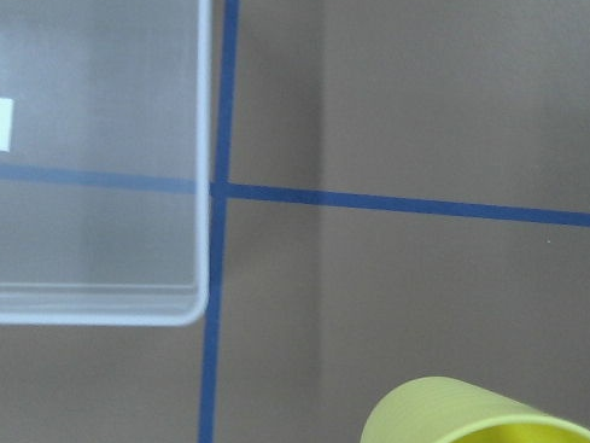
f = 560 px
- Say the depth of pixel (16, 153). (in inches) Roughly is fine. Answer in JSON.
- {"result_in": 15}
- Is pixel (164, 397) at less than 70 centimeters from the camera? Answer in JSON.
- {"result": true}
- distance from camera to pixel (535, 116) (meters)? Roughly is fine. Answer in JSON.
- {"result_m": 0.41}
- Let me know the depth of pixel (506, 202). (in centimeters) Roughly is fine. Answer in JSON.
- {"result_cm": 41}
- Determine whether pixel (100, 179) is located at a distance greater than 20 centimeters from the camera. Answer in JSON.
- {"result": true}
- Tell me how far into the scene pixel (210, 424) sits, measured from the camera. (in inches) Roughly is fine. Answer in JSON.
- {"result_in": 15}
